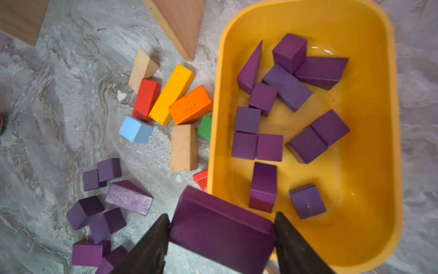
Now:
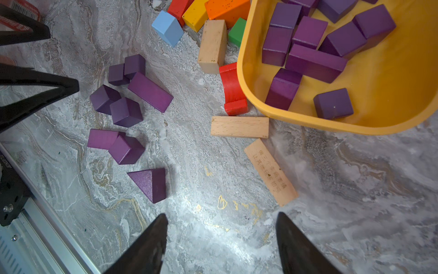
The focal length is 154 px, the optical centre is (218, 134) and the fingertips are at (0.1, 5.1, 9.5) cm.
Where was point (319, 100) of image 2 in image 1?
[294, 201]
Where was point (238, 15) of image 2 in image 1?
[203, 114]
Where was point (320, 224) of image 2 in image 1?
out of view
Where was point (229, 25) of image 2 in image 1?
[196, 122]
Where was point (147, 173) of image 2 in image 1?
out of view
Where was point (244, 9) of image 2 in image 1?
[208, 109]
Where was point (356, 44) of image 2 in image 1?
[319, 150]
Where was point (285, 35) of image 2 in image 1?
[250, 140]
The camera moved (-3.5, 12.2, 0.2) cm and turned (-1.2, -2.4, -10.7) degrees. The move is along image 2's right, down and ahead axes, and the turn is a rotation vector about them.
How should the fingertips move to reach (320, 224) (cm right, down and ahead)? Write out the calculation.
Match in image 1: out of view, so can't triangulate
Depth by eye ~ 17.7 cm
Right of the camera ~ 11.7 cm
Down from the camera ~ 9.7 cm
Offset = (right, down, depth) - fingertips = (11.7, 9.7, 17.7) - (0.1, 5.1, 9.5) = (11.6, 4.6, 8.2) cm
Between the fingers? no
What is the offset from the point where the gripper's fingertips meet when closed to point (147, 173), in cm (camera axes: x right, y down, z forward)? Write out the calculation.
Match in image 1: out of view, so can't triangulate
Depth by eye ~ 20.4 cm
Right of the camera ~ -9.5 cm
Down from the camera ~ 4.8 cm
Offset = (right, down, depth) - fingertips = (-9.5, 4.8, 20.4) - (0.1, 5.1, 9.5) = (-9.6, -0.3, 10.9) cm
Between the fingers? no
